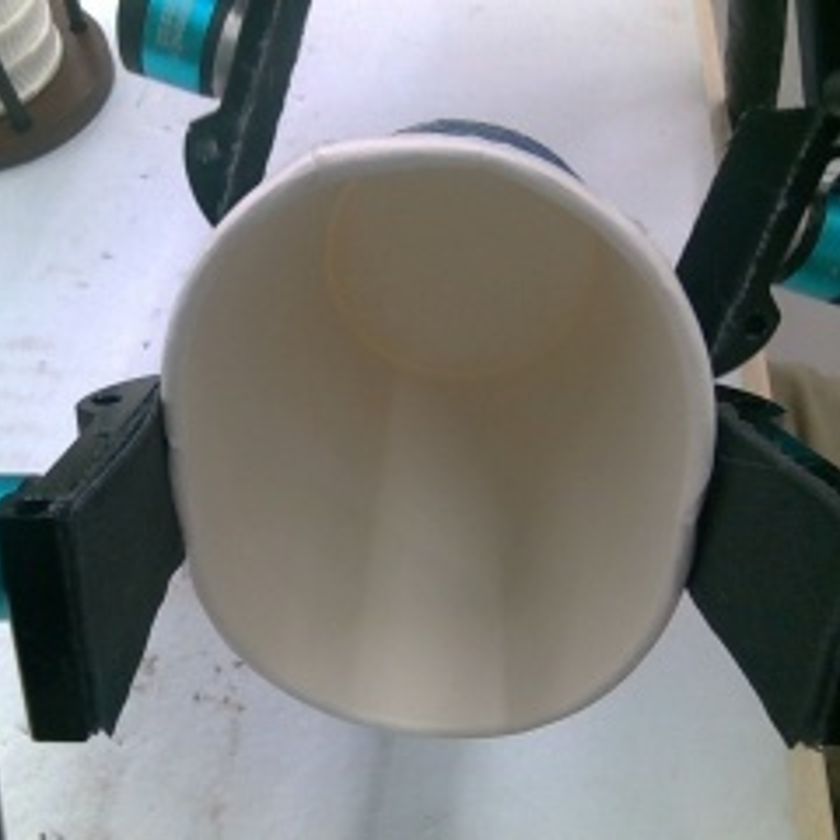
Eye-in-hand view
Q: how wide the cup located at [439, 400] is?
A: 64mm
Q: Estimate the camera's range to the cup located at [439, 400].
A: 162mm
